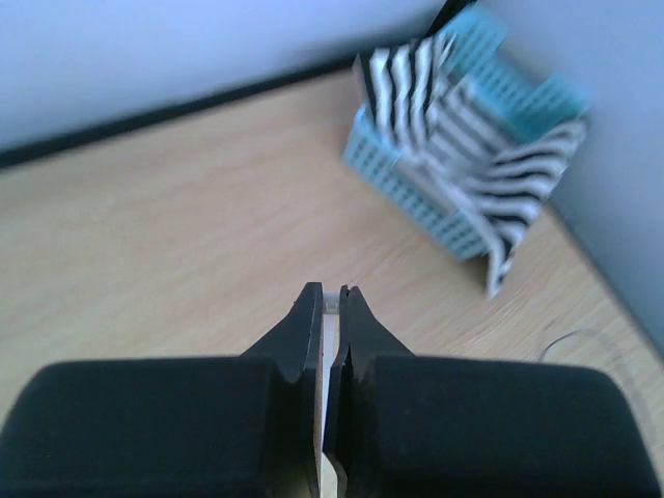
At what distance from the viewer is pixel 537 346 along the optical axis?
47.5cm

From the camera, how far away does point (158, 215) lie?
1.308 feet

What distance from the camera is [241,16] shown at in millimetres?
425

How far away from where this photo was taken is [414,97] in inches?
18.81

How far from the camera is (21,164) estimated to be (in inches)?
15.13

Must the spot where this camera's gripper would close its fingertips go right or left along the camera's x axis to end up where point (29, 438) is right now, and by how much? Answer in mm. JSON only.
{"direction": "left", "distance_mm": 17}

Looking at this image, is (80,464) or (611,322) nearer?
(80,464)

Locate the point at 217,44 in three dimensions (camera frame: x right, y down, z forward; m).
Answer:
(-0.126, -0.224, 0.438)

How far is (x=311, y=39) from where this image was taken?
51.8cm

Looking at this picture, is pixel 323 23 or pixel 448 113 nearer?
pixel 323 23

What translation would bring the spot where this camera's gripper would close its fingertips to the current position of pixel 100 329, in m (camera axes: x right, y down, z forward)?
(-0.195, 0.051, 0.199)

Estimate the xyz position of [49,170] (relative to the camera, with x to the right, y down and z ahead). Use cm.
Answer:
(-26.9, -7.5, 38.1)

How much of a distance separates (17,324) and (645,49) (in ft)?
2.27

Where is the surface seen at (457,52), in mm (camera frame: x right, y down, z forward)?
(177, -282, 575)

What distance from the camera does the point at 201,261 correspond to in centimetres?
39.5

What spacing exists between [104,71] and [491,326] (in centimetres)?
48.6

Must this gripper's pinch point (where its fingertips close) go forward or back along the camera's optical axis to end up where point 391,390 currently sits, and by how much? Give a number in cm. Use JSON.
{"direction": "back", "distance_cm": 11.7}

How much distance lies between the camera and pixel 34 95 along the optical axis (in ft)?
1.22

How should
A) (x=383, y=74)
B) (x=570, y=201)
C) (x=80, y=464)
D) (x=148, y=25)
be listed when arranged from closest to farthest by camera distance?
(x=80, y=464), (x=148, y=25), (x=383, y=74), (x=570, y=201)

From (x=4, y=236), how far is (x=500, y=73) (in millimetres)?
614

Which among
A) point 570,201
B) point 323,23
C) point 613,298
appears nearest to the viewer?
point 323,23

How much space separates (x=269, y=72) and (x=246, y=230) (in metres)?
0.23

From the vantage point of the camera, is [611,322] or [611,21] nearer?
[611,21]

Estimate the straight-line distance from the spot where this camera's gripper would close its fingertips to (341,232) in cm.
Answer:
30.6

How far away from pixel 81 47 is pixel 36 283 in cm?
21.1

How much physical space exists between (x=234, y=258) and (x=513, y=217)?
0.29m

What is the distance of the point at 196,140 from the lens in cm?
44.0
